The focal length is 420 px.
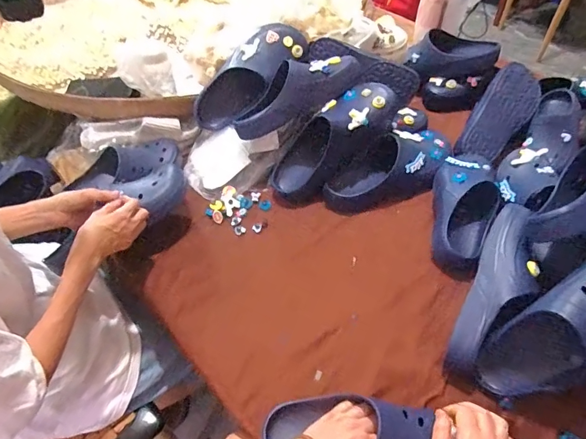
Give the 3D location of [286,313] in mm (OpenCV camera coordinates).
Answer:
(-12, 166, 734)

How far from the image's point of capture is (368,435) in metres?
0.525

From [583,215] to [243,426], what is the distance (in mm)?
581

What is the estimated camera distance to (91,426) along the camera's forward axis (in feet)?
2.459

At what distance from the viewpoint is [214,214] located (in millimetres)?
849

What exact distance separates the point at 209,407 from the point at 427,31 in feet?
3.766

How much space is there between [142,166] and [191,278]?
0.263 m

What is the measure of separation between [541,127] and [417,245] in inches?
15.47

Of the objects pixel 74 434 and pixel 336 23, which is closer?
pixel 74 434

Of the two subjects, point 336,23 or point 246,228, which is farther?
point 336,23

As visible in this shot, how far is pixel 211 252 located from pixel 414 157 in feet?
1.480

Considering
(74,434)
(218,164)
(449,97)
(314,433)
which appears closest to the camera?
(314,433)

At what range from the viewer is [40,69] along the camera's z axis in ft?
3.713

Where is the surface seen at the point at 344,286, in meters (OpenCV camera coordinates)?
(0.092, 0.121, 0.751)

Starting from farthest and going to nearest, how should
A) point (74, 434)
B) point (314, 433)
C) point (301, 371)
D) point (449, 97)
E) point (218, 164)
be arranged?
1. point (449, 97)
2. point (218, 164)
3. point (74, 434)
4. point (301, 371)
5. point (314, 433)

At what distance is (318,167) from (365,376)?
15.84 inches

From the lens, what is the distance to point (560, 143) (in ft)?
2.816

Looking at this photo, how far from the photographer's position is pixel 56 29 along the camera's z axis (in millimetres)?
1232

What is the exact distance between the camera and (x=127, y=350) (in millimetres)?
791

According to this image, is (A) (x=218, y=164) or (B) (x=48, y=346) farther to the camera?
(A) (x=218, y=164)

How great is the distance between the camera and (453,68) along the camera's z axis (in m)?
1.039

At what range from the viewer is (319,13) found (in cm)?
103.8

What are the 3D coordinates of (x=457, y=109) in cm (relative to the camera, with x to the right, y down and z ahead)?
(41.0, -27.5, 104.3)
